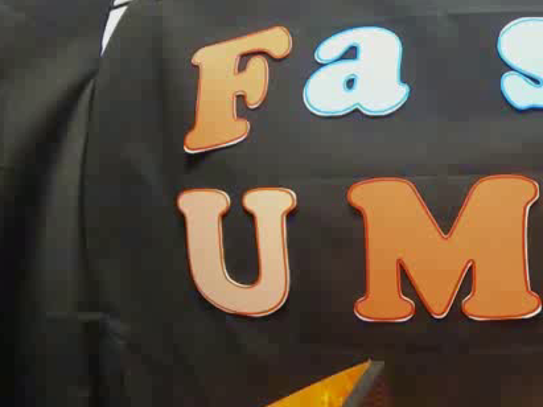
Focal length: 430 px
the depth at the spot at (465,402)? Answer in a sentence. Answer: The range from the camera to the spot at (465,402) is 74.0 centimetres.
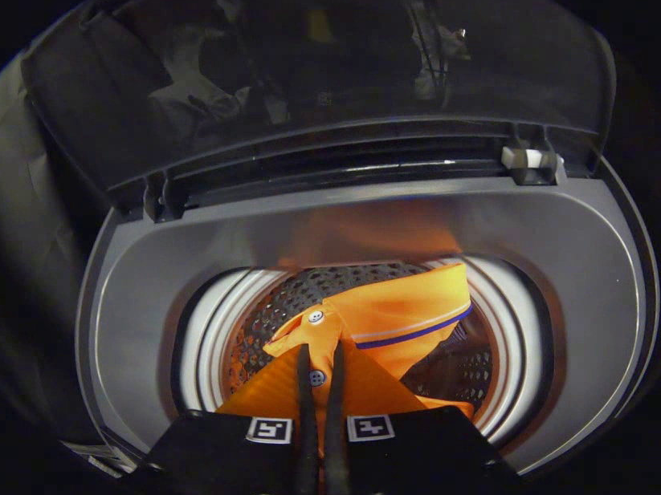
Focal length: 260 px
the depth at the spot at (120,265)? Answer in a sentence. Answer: The range from the camera to the spot at (120,265) is 13.8 centimetres.
